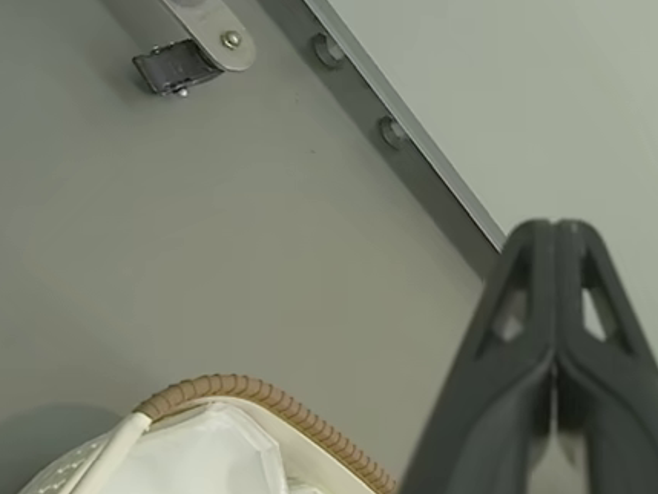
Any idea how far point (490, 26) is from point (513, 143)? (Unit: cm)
11.7 centimetres.
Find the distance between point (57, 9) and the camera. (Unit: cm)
59.9 centimetres.
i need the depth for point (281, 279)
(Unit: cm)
66.0 centimetres.
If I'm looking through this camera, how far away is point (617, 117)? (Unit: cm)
61.0 centimetres.
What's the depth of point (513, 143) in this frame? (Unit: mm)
678 millimetres.
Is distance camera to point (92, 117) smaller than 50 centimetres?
No.
